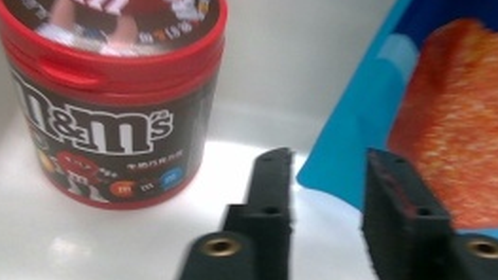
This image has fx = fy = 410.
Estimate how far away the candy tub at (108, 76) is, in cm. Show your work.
Actual span ≈ 5.6 cm
Edge pixels: (12, 72), (216, 72)
Span in pixels = 216 - 12 = 204 px
Depth = focal length · actual span / span in pixels = 410 · 5.6 / 204 = 11.3 cm
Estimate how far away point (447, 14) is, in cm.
11.3
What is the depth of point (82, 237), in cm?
14.6
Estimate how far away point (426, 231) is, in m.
0.074
